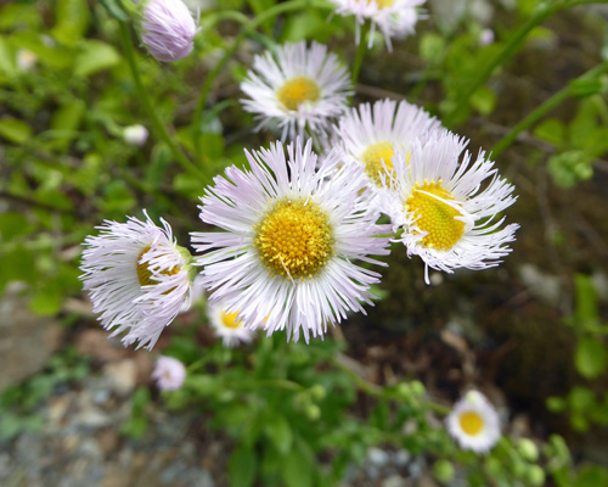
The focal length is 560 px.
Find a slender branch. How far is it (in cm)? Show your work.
Pixel: (151, 106)
Opposite edges: (119, 22), (203, 182)
Size in pixels = √((203 − 119)² + (182 − 22)²) = 181 px
True size ≈ 2.8 cm
Depth = focal length × true size ÷ size in pixels = 560 × 2.8 ÷ 181 = 8.7 cm
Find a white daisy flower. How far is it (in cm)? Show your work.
Pixel: (290, 241)
Opposite edges: (263, 149), (316, 334)
Size in pixels = √((316 − 263)² + (334 − 149)²) = 192 px
True size ≈ 2.4 cm
Depth = focal length × true size ÷ size in pixels = 560 × 2.4 ÷ 192 = 7.0 cm
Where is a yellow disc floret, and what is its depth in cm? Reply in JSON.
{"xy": [294, 239], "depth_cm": 7.1}
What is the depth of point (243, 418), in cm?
11.6
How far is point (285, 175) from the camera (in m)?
0.068
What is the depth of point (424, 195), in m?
0.070
